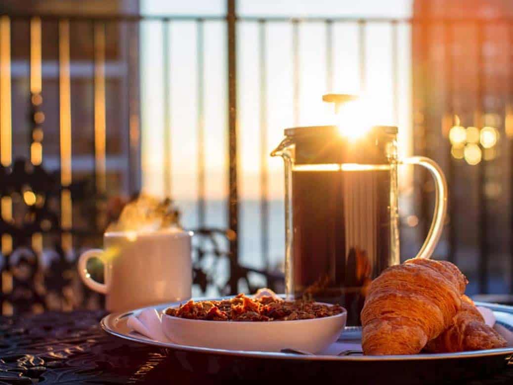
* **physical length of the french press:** 22.3 cm.
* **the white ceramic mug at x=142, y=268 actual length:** 11.4 cm.
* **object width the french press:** 15.7 cm.
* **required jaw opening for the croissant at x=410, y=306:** 6.9 cm.
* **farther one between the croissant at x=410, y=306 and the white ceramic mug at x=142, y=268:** The white ceramic mug.
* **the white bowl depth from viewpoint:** 95.4 cm.
